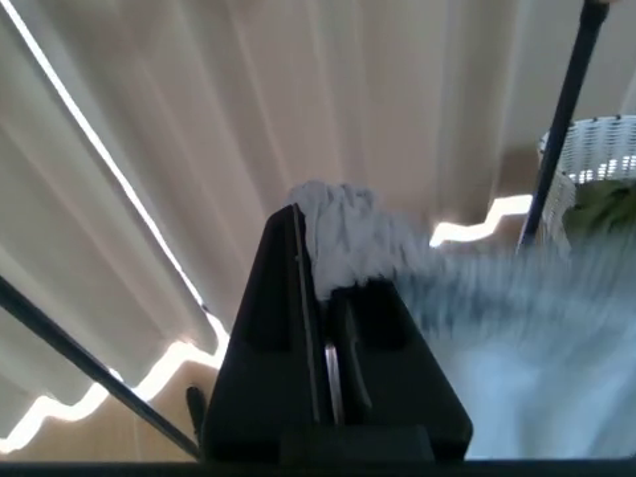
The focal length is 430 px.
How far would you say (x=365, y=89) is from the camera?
0.840 m

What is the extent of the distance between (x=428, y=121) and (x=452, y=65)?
118mm

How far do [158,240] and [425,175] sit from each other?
632 mm

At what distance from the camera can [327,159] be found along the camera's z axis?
91.5 centimetres

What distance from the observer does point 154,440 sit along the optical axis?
3.238 feet

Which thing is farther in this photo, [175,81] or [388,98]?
[388,98]

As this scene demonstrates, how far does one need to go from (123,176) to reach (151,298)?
341mm

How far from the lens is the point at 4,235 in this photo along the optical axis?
2.388 ft

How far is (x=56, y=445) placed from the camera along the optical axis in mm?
998

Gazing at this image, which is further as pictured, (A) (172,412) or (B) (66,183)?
(A) (172,412)

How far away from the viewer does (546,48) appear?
937 millimetres

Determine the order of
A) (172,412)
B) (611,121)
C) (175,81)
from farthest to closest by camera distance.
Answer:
(172,412) > (611,121) > (175,81)

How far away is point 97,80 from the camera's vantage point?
2.069ft

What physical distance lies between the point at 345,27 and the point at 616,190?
483 mm

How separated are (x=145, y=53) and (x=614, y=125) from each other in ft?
2.711

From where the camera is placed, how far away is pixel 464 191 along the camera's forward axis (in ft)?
3.793

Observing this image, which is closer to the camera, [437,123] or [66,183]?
[66,183]

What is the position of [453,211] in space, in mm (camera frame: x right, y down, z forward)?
(357, -73, 1188)

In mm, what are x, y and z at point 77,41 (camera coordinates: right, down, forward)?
(-347, -285, 588)

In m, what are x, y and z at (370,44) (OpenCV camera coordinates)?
(0.091, -0.348, 0.783)

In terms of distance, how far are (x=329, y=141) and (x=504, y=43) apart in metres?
0.393

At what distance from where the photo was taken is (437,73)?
2.872ft

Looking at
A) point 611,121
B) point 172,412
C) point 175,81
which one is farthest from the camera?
point 172,412
